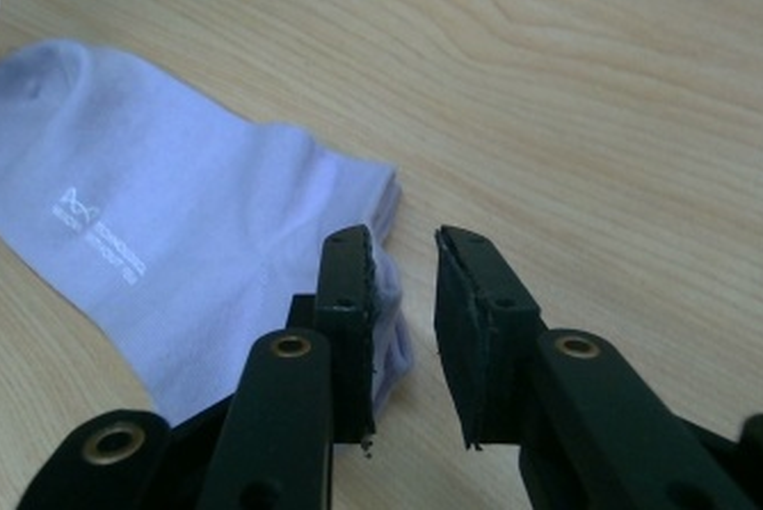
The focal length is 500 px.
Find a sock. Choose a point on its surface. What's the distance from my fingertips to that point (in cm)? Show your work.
Where the fingertips would meet: pixel (399, 264), depth ≈ 11.2 cm
Sock: pixel (167, 206), depth ≈ 16.1 cm
Ahead = object depth − fingertip depth = 16.1 − 11.2 = 4.9 cm
Right of the fingertips ≈ -7.1 cm
Down from the fingertips ≈ -1.6 cm
Total distance = √(ahead² + right² + down²) = √(4.9² + (-7.1)² + (-1.6)²) = 8.8 cm
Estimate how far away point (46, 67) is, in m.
0.176
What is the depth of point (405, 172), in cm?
16.5
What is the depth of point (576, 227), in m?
0.151
